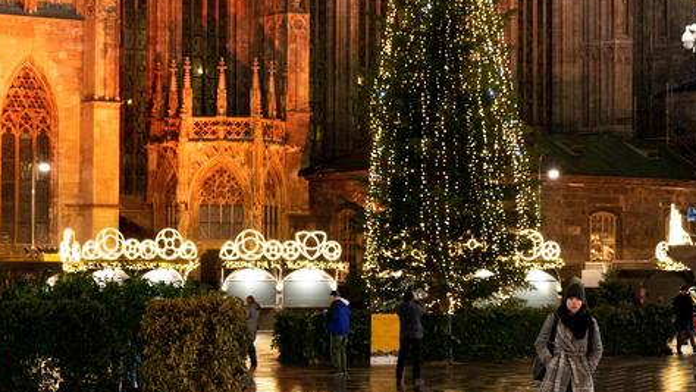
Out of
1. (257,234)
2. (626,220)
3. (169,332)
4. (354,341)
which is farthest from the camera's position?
(626,220)

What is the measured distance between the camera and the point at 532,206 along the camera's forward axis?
3773cm

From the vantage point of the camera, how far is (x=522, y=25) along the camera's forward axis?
6474 centimetres

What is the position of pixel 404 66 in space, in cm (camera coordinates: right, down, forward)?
(113, -259, 3701)

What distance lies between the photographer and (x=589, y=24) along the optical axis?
6418 centimetres

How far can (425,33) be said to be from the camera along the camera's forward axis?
121 feet

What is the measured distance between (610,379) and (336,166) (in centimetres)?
2755

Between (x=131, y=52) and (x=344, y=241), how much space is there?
8.66 metres

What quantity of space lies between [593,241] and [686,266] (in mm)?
12177

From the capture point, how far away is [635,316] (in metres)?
39.1

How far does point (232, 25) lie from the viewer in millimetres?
57531

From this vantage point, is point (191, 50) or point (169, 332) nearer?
point (169, 332)

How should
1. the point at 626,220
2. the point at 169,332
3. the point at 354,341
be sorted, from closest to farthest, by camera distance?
the point at 169,332, the point at 354,341, the point at 626,220

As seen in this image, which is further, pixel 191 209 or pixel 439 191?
pixel 191 209

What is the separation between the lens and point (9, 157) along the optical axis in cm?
5236

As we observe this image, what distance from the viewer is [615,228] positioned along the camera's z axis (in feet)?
196

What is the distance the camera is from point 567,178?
57.7m

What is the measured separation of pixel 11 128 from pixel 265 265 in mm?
8557

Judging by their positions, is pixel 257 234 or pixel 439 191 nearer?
pixel 439 191

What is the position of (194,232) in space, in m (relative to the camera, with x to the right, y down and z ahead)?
(-4.45, 1.07, 53.71)

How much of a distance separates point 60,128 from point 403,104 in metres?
18.0

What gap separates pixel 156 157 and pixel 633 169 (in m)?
15.8

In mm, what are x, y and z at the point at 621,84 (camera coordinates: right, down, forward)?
(9457, -3855, 63637)
